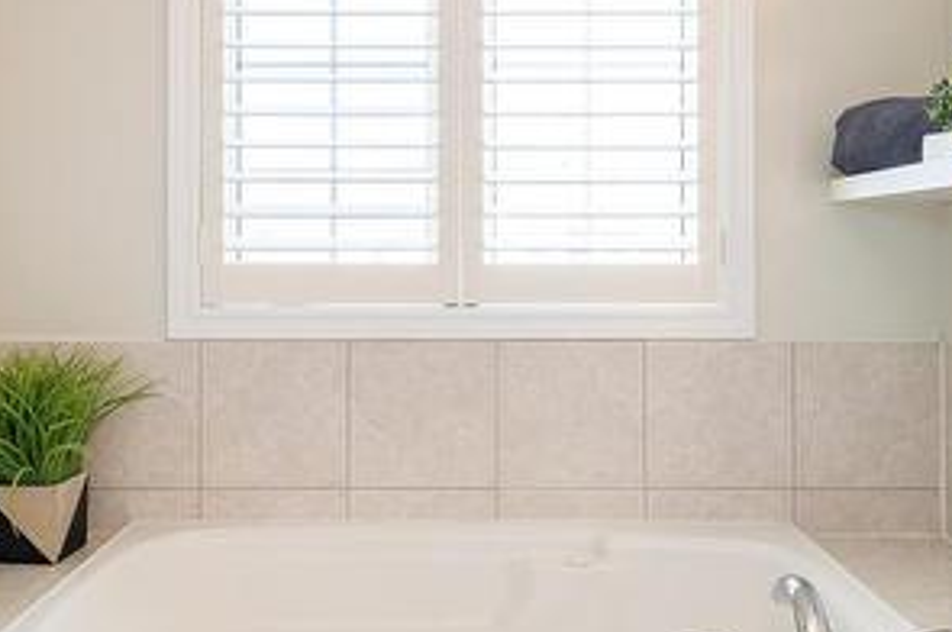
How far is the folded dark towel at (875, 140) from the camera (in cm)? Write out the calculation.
Edges: (832, 142), (933, 123)
Physical span ≈ 20.6 cm
Span in pixels = √((933 − 832)² + (142 − 123)²) = 103 px
Focal length ≈ 970 px
Depth = focal length × physical span / span in pixels = 970 × 20.6 / 103 = 194.0 cm
